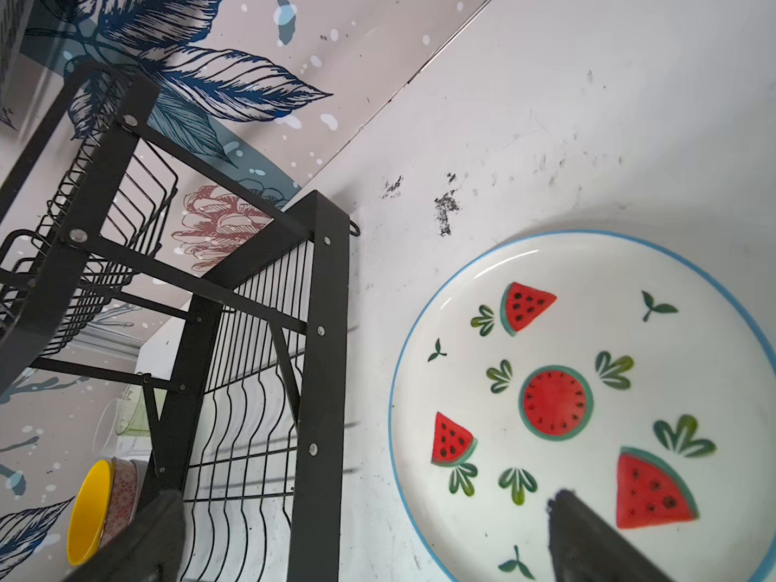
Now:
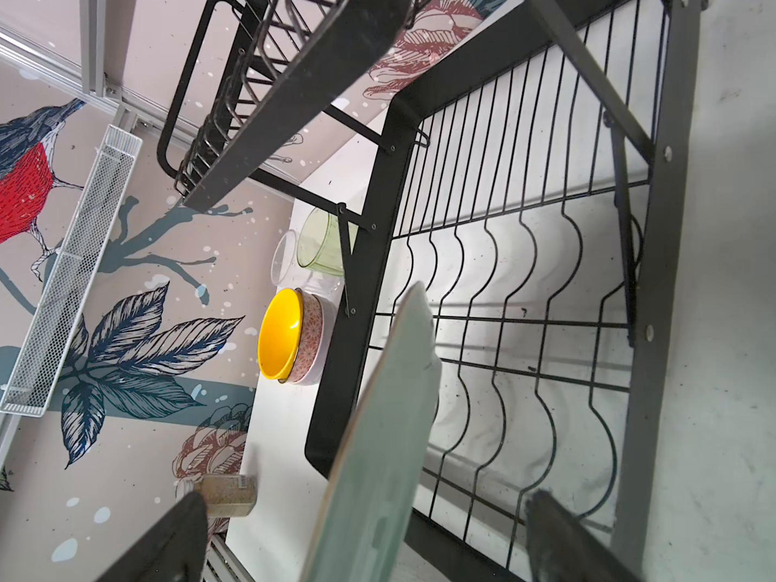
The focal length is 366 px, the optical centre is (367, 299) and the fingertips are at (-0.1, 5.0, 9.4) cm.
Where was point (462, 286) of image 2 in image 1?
[245, 430]
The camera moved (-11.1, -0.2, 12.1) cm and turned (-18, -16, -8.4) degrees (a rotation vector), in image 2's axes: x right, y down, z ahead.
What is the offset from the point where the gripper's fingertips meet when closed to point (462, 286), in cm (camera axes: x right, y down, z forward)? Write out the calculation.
Same point in image 1: (245, 430)
Lens distortion: small
Without the rotation = (245, 430) rotated by (18, 16, 8.4) degrees = (347, 296)
Parallax in x = 347 − 462 = -115 px
Pixels from centre = 347 − 367 = -20 px
Depth = (focal length × move right − pixels from centre × move ahead) / parallax = (366 × (-11.1) − (-20) × 12.1) / (-115) = (-4062.6 − (-242)) / (-115) = -3820.6 / (-115) = 33.2 cm
Right of the camera = (x − centre x) × depth / focal length = (462 − 367) × 33.2 / 366 = 8.6 cm
Down from the camera = (y − centre y) × depth / focal length = (286 − 299) × 33.2 / 366 = -1.2 cm
From the fingertips = (right, down, depth) − fingertips = (8.6, -1.2, 33.2) − (-0.1, 5.0, 9.4) = (8.7, -6.2, 23.8) cm
Between the fingers? no
